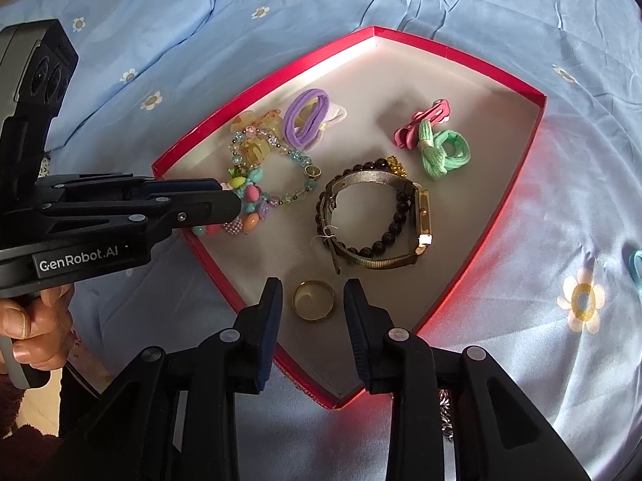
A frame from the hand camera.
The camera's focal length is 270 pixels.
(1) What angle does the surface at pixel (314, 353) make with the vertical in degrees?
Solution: 88
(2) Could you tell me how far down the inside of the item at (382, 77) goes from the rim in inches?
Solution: 1
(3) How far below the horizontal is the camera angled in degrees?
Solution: 61
